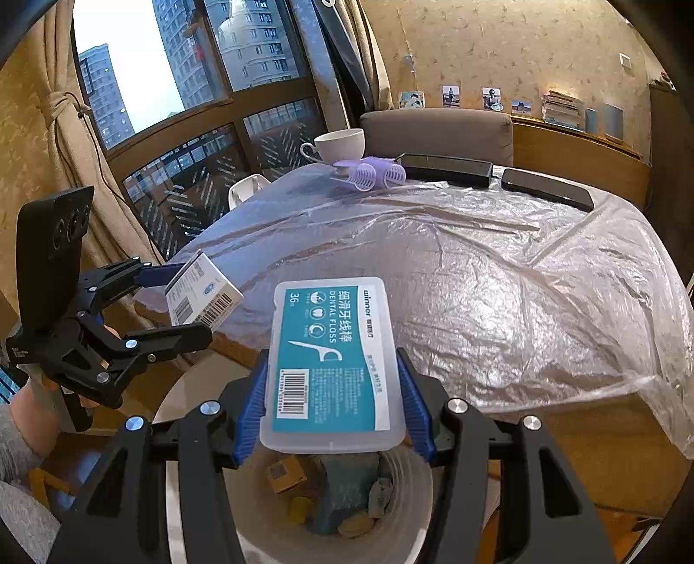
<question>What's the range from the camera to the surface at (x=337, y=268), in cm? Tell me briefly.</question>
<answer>Seen from the camera, the surface at (x=337, y=268) lies at a depth of 24.2 cm.</answer>
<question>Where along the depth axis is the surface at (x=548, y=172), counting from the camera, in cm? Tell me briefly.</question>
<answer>From the lens, the surface at (x=548, y=172) is about 106.0 cm away.</answer>
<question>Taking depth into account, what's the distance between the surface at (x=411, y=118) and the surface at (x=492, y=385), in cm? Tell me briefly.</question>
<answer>From the surface at (x=411, y=118) to the surface at (x=492, y=385) it is 160.5 cm.</answer>
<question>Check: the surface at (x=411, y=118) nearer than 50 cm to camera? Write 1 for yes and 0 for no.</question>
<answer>0</answer>
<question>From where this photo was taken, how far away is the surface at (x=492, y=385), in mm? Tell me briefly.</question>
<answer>The distance between the lens and the surface at (x=492, y=385) is 128 mm.</answer>
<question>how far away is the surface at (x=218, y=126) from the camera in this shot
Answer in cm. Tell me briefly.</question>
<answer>The camera is separated from the surface at (x=218, y=126) by 102.3 cm.</answer>
